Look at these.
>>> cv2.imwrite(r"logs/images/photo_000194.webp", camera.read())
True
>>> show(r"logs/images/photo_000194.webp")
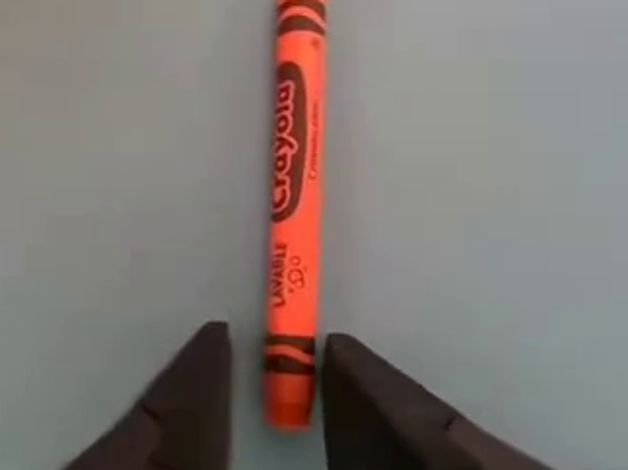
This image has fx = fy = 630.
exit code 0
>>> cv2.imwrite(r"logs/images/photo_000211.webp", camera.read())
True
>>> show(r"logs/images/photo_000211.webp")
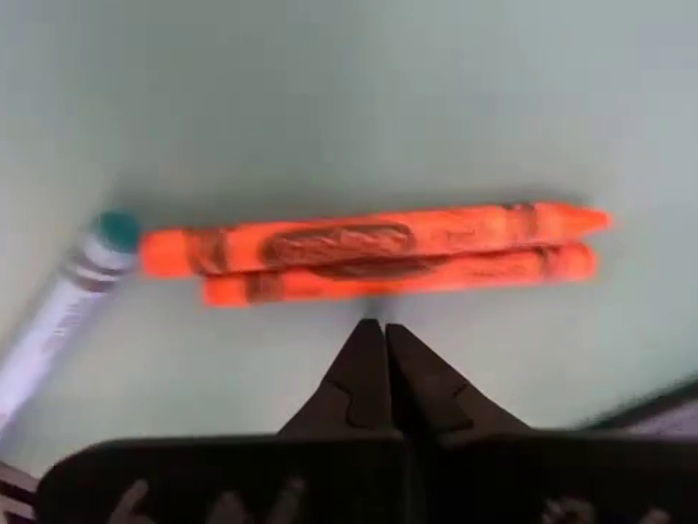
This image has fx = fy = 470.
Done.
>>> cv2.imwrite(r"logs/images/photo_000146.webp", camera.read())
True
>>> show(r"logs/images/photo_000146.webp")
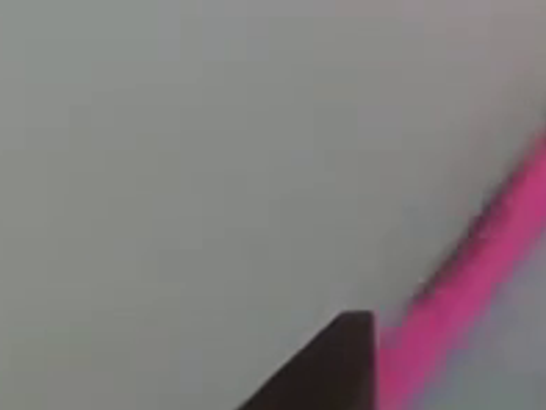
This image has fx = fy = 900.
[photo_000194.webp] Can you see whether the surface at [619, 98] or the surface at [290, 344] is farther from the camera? the surface at [619, 98]
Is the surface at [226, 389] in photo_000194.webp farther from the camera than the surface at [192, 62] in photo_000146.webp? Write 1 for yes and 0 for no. 0
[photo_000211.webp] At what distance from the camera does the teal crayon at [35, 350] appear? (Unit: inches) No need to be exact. around 4 in
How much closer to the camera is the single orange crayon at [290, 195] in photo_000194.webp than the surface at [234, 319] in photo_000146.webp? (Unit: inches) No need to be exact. 1 in
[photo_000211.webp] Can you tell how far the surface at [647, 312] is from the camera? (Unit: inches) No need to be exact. around 5 in
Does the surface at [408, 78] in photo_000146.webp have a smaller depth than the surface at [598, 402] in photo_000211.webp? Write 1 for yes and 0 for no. 1
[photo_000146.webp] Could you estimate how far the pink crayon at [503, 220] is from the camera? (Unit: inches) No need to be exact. around 5 in
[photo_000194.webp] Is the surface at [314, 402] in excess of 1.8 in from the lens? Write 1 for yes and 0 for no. 1
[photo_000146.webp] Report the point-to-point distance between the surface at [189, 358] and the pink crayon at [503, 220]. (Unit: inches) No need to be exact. around 2 in
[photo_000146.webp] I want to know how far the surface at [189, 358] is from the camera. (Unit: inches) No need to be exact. around 5 in
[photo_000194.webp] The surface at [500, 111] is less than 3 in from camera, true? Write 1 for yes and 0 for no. 0
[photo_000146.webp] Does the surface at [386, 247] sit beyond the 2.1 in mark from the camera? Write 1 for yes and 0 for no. 1
